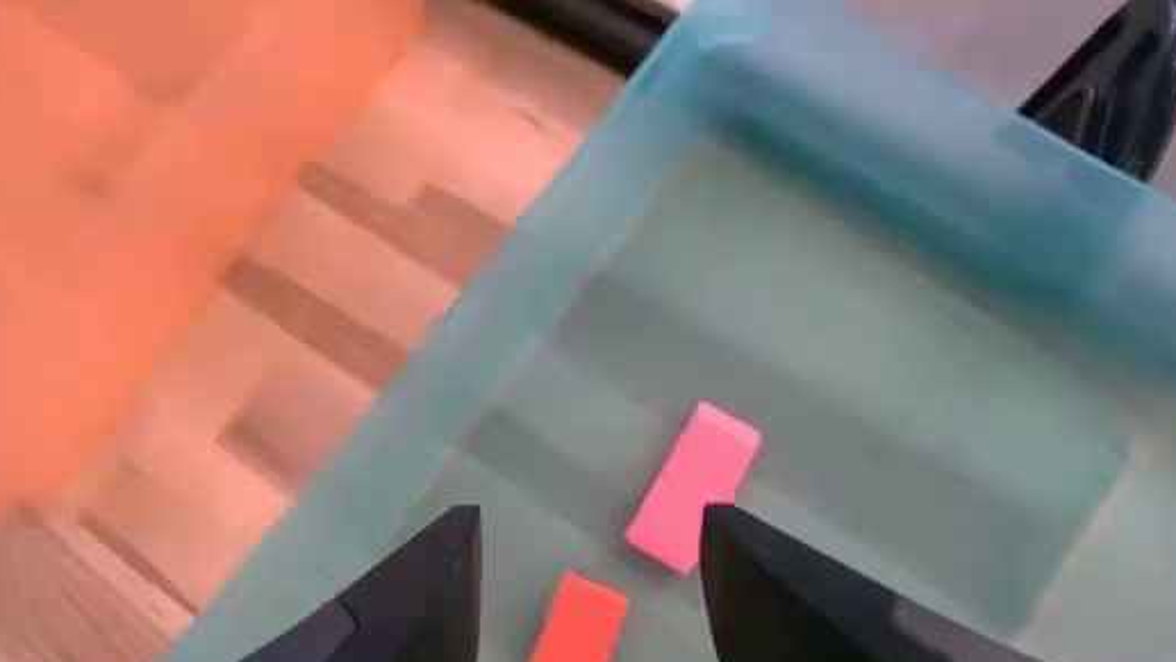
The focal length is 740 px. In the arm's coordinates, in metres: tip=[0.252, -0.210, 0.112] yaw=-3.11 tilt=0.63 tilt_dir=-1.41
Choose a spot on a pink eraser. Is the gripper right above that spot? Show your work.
Pink eraser: at (692, 485)
Spot straight below the gripper: (602, 571)
Error right in the image ≈ 0.028 m
Error up in the image ≈ 0.025 m
Image right, in the arm's axes = (cos(yaw), sin(yaw)) = (cos(-3.11), sin(-3.11)) = (-1.000, -0.032)
Image up, in the arm's axes = (-sin(yaw), cos(yaw)) = (0.032, -1.000)
Move = error right * image right + error up * image up = 0.028 * (-1.000, -0.032) + 0.025 * (0.032, -1.000) = (-0.027, -0.026) m
New position = tip + move = (0.252, -0.210) + (-0.027, -0.026) = (0.225, -0.236) m
Length of the move = sqrt((-0.027)^2 + (-0.026)^2) = 0.037 m
Lined up (within 0.02 m)? 0.037 >= 0.02, so no
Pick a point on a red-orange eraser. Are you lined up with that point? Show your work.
Red-orange eraser: at (565, 660)
Spot straight below the gripper: (602, 571)
Error right in the image ≈ -0.011 m
Error up in the image ≈ -0.026 m
Image right, in the arm's axes = (cos(yaw), sin(yaw)) = (cos(-3.11), sin(-3.11)) = (-1.000, -0.032)
Image up, in the arm's axes = (-sin(yaw), cos(yaw)) = (0.032, -1.000)
Move = error right * image right + error up * image up = -0.011 * (-1.000, -0.032) + (-0.026) * (0.032, -1.000) = (0.010, 0.026) m
New position = tip + move = (0.252, -0.210) + (0.010, 0.026) = (0.262, -0.184) m
Length of the move = sqrt(0.010^2 + 0.026^2) = 0.028 m
Lined up (within 0.02 m)? 0.028 >= 0.02, so no
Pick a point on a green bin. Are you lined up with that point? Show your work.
Green bin: at (926, 167)
Spot straight below the gripper: (602, 571)
Error right in the image ≈ 0.096 m
Error up in the image ≈ 0.112 m
Image right, in the arm's axes = (cos(yaw), sin(yaw)) = (cos(-3.11), sin(-3.11)) = (-1.000, -0.032)
Image up, in the arm's axes = (-sin(yaw), cos(yaw)) = (0.032, -1.000)
Move = error right * image right + error up * image up = 0.096 * (-1.000, -0.032) + 0.112 * (0.032, -1.000) = (-0.092, -0.115) m
New position = tip + move = (0.252, -0.210) + (-0.092, -0.115) = (0.160, -0.325) m
Length of the move = sqrt((-0.092)^2 + (-0.115)^2) = 0.147 m
Lined up (within 0.02 m)? 0.147 >= 0.02, so no
